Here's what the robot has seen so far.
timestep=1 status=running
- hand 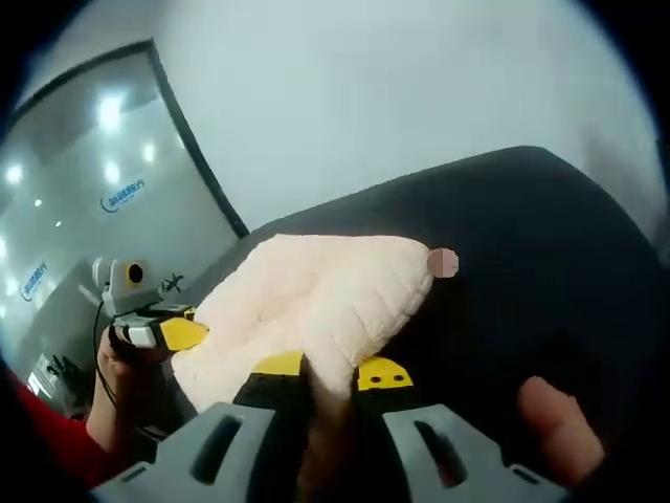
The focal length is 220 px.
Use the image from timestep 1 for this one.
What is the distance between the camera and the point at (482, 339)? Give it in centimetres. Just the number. 11
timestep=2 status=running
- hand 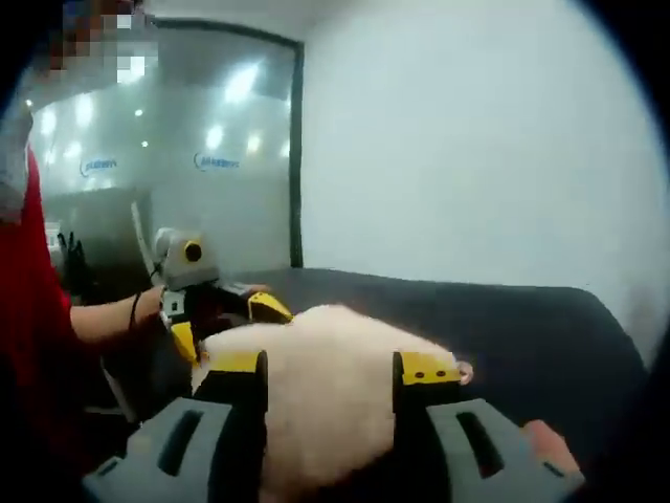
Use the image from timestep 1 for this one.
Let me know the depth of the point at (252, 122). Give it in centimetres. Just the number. 68
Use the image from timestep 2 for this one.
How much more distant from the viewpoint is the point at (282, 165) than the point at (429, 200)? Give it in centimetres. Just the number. 52
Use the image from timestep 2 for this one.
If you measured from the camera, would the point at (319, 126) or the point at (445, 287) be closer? point at (445, 287)
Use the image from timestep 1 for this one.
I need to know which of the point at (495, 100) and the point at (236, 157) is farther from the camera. point at (236, 157)
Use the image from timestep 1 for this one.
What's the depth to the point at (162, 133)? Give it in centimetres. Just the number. 76
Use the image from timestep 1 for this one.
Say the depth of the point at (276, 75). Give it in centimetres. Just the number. 52
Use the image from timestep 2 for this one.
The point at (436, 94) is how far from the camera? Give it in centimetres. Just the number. 53
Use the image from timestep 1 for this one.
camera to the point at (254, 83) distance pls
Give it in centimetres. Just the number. 56
